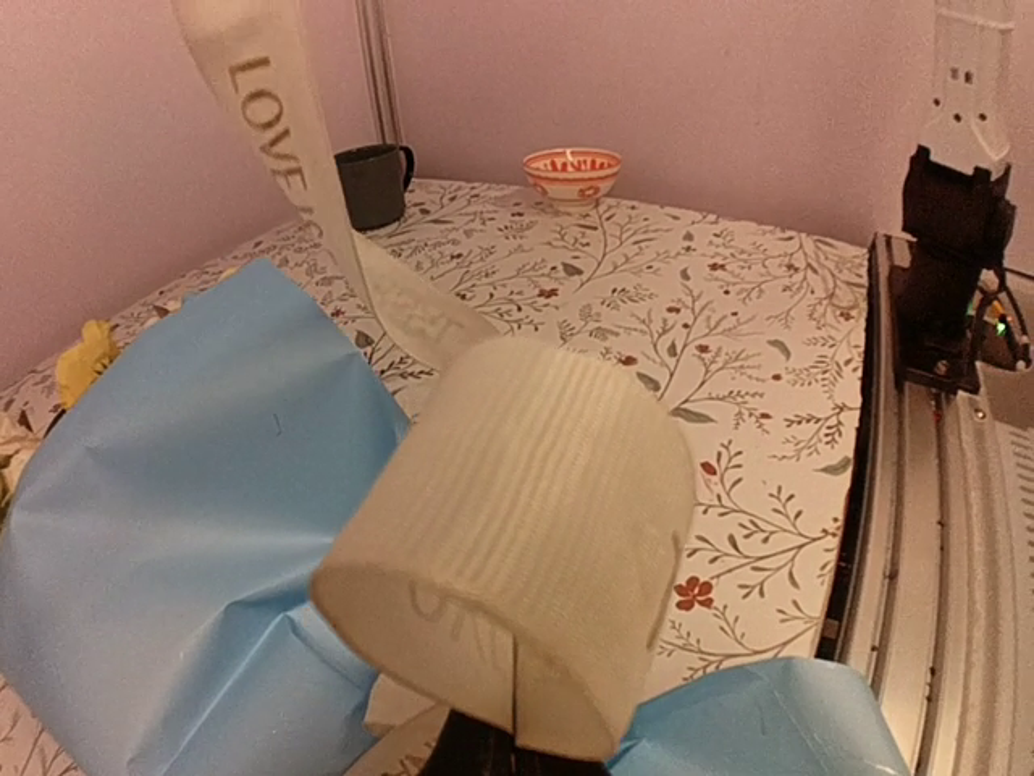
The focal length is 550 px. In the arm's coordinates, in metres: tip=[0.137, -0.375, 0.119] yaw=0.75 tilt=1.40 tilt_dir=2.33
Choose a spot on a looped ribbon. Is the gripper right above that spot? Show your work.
Looped ribbon: pixel (501, 573)
Spot straight below the gripper: (513, 659)
Error right in the image: about 0.002 m
Error up in the image: about -0.011 m (measured parallel to the ground, though from here the point appears above the landing spot)
Image right, in the arm's axes = (cos(yaw), sin(yaw)) = (cos(0.75), sin(0.75)) = (0.732, 0.682)
Image up, in the arm's axes = (-sin(yaw), cos(yaw)) = (-0.682, 0.732)
Move = error right * image right + error up * image up = 0.002 * (0.732, 0.682) + (-0.011) * (-0.682, 0.732) = (0.009, -0.007) m
New position = tip + move = (0.137, -0.375) + (0.009, -0.007) = (0.146, -0.382) m
Distance to move = sqrt(0.009^2 + (-0.007)^2) = 0.011 m
Lined up (within 0.02 m)? 0.011 < 0.02, so yes
